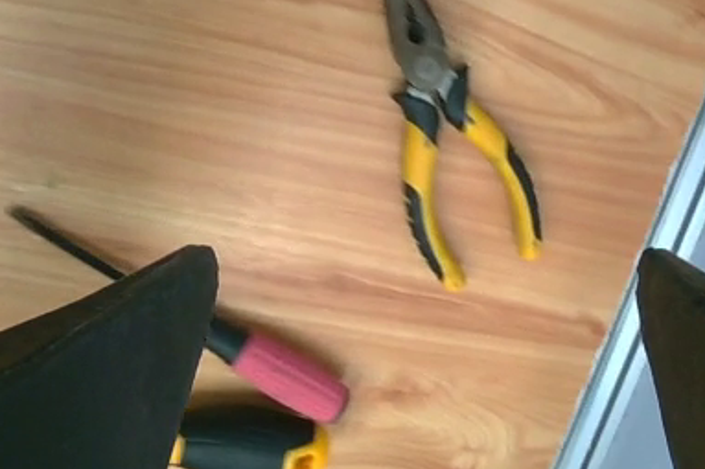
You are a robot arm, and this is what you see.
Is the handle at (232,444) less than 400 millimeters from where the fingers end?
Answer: yes
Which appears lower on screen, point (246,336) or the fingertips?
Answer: point (246,336)
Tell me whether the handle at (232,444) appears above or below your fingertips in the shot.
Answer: below
